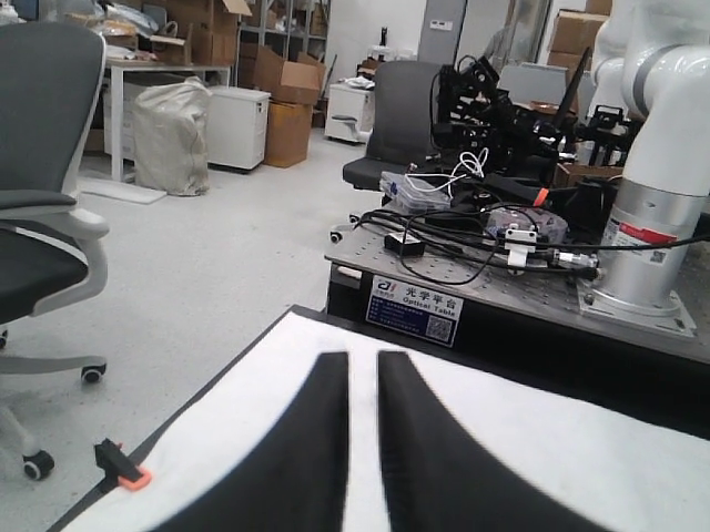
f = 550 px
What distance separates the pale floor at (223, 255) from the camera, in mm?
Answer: 2751 millimetres
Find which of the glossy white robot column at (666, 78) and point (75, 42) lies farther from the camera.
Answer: Point (75, 42)
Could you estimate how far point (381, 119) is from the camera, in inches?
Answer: 119.0 inches
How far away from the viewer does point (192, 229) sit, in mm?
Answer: 3049 millimetres
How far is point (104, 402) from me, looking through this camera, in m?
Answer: 1.632 metres
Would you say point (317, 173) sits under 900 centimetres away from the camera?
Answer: Yep
